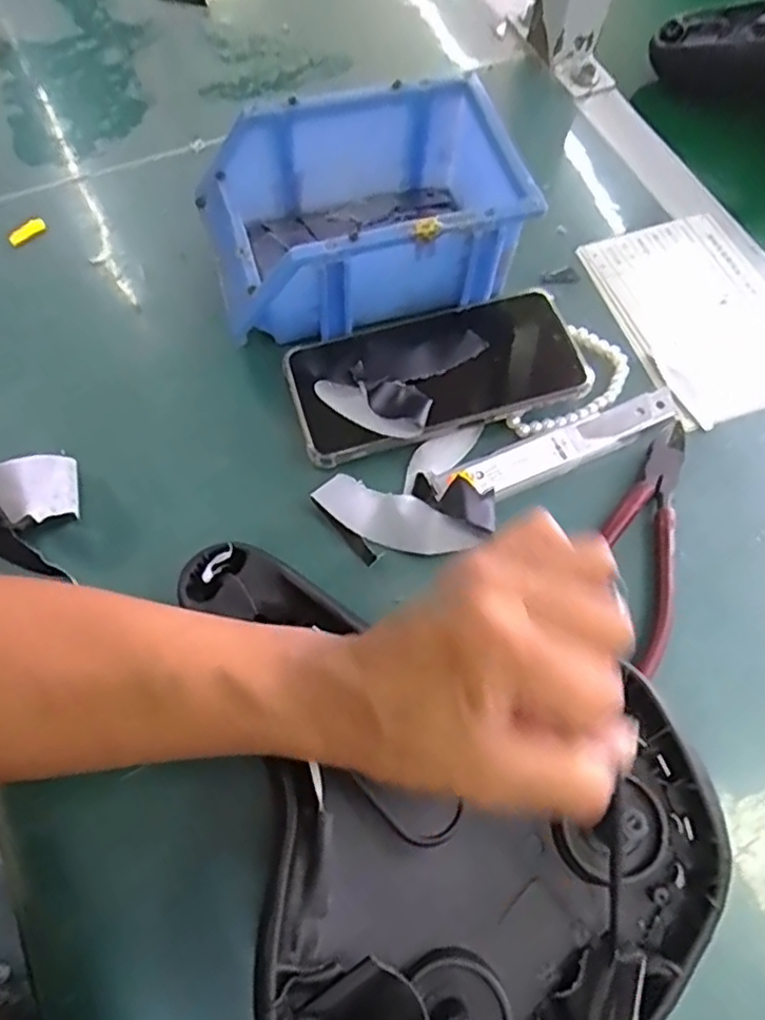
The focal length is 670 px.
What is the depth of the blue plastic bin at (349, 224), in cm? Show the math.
Edge pixels: (212, 244), (526, 167)
Physical size ≈ 19.3 cm
Apparent size = √((526 - 212)² + (244 - 167)²) = 323 px
Depth = focal length · physical size / apparent size = 670 · 19.3 / 323 = 40.0 cm
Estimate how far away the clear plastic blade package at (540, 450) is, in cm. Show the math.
Edge pixels: (437, 495), (672, 399)
Physical size ≈ 14.3 cm
Apparent size = √((672 - 437)² + (495 - 399)²) = 254 px
Depth = focal length · physical size / apparent size = 670 · 14.3 / 254 = 37.7 cm
